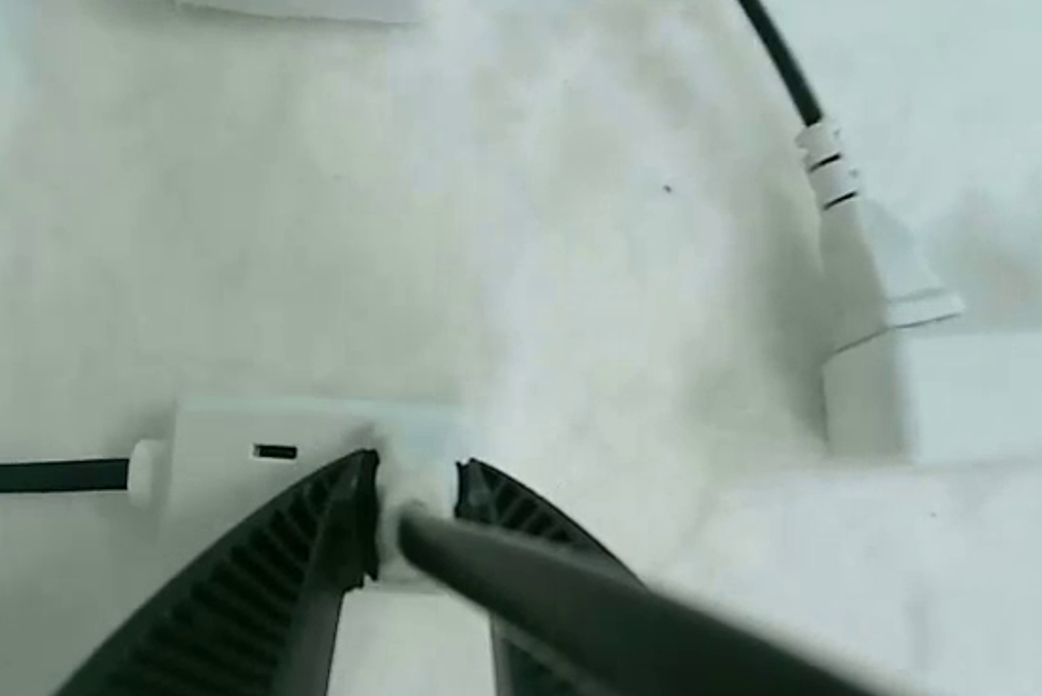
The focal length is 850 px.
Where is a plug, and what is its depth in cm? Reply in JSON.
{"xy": [421, 476], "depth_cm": 13.0}
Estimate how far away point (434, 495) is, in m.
0.127
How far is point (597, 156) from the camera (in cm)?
16.2
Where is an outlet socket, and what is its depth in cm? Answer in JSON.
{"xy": [237, 446], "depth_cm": 13.7}
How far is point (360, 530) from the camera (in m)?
0.122
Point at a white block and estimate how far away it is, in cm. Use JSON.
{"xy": [948, 401], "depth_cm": 13.3}
